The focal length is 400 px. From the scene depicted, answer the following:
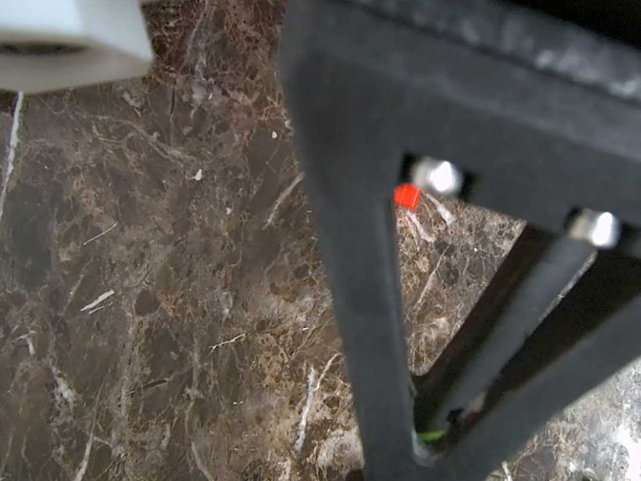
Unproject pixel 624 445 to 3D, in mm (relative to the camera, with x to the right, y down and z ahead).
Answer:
(171, 109, 188)

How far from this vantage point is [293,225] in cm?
26.7

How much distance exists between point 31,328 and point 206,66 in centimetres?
20.5

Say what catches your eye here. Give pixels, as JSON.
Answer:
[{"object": "drive", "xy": [427, 434]}]

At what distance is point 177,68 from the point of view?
30.6cm

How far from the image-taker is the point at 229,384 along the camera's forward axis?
0.882 feet

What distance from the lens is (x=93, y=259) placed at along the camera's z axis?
31.0 cm

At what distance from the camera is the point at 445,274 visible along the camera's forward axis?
23.2cm

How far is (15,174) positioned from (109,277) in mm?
102

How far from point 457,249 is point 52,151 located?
11.32 inches

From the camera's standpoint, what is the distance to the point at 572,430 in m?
0.20

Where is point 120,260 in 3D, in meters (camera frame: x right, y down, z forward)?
(-0.129, 0.014, 0.303)

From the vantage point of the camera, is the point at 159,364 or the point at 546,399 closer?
the point at 546,399

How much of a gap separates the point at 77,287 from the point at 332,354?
18.2 cm

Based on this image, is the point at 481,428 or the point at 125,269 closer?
the point at 481,428

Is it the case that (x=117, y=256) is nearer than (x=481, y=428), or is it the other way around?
(x=481, y=428)

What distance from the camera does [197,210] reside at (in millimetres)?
290

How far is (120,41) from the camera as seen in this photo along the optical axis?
83 mm
